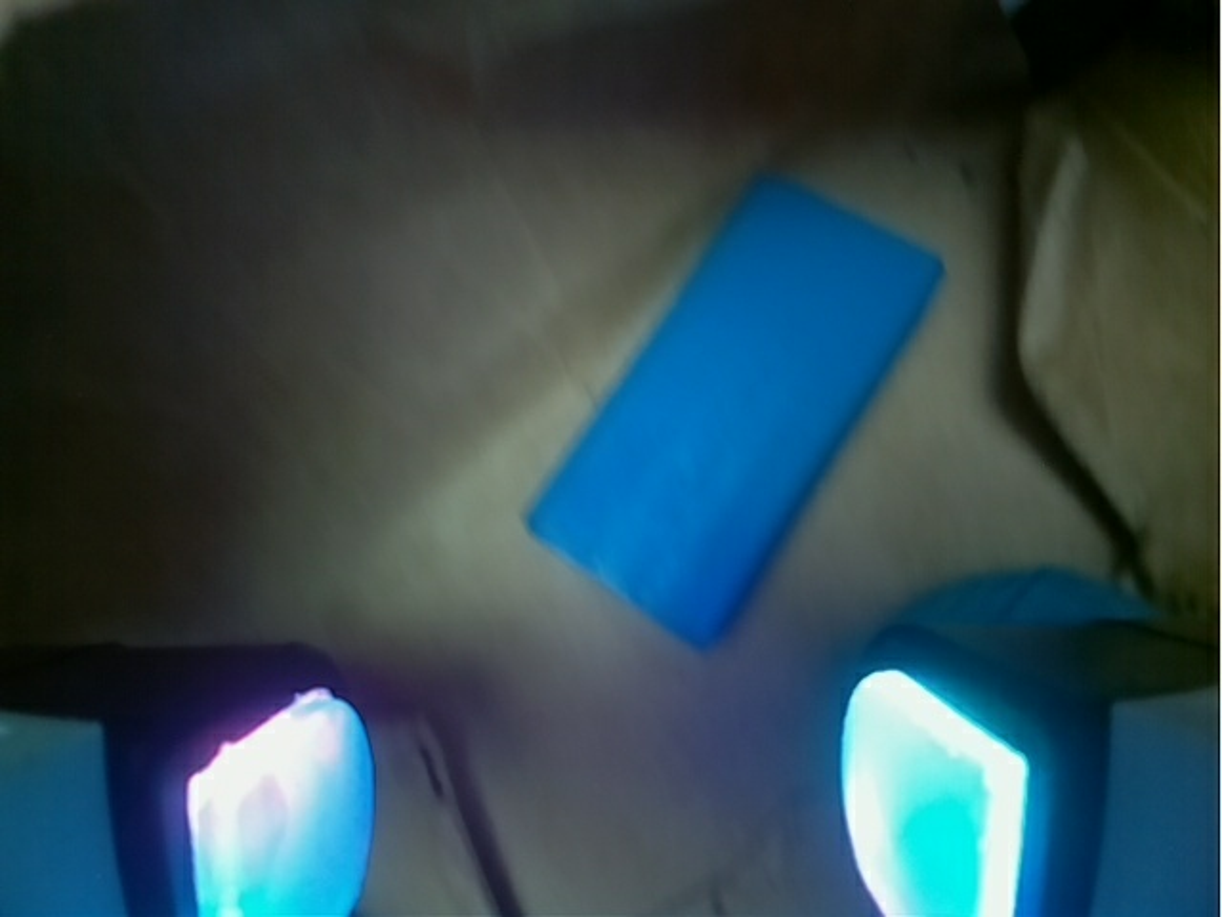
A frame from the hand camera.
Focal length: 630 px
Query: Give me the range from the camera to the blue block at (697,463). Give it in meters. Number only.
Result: 0.085
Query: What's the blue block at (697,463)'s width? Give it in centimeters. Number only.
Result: 2.9
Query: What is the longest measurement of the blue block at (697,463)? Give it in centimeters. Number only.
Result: 6.2
